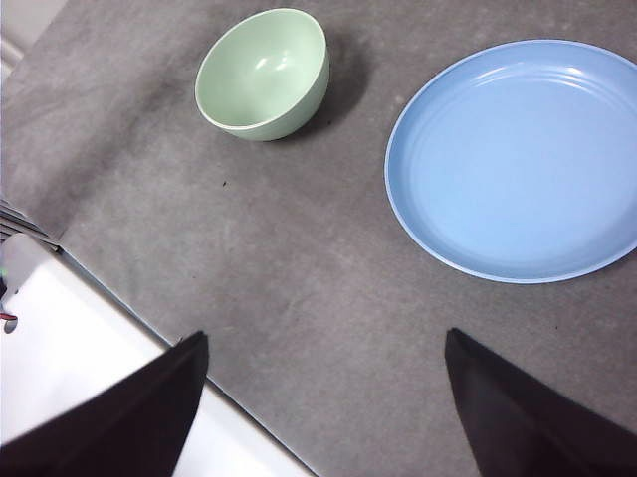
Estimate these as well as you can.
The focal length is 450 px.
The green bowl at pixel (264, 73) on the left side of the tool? Yes.
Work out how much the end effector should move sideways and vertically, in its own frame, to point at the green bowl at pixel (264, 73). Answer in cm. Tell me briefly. Shift 6.6 centimeters left and 6.2 centimeters up.
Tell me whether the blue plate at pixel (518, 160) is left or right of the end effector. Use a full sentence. To line up with the blue plate at pixel (518, 160), the gripper must shift right.
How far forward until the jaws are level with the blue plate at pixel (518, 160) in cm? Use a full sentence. Depth-wise, along the approach, the blue plate at pixel (518, 160) lies in front of the fingers by 24.5 centimeters.
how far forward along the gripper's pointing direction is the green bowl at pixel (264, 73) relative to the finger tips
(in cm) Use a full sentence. The axial distance from the jaws to the green bowl at pixel (264, 73) is 40.1 centimeters.
